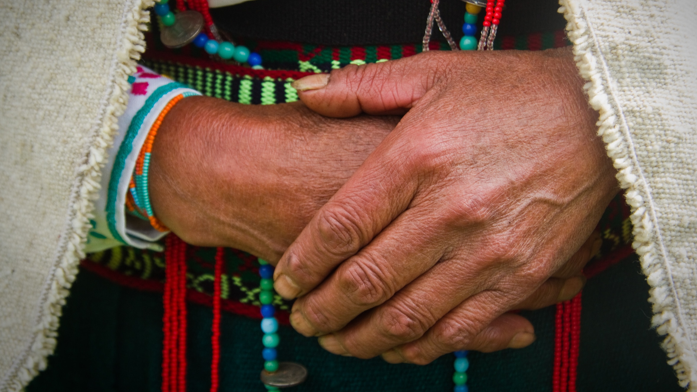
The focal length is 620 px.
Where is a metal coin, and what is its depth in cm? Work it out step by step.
Pixel: (285, 375)
Edge pixels: (261, 380), (306, 371)
Apparent span = √((306 − 261)² + (380 − 371)²) = 46 px
True span ≈ 2.2 cm
Distance from the camera = focal length × true span ÷ apparent span = 620 × 2.2 ÷ 46 = 29.7 cm
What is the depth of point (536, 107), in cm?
24.7
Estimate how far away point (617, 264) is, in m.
0.31
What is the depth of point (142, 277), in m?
0.33
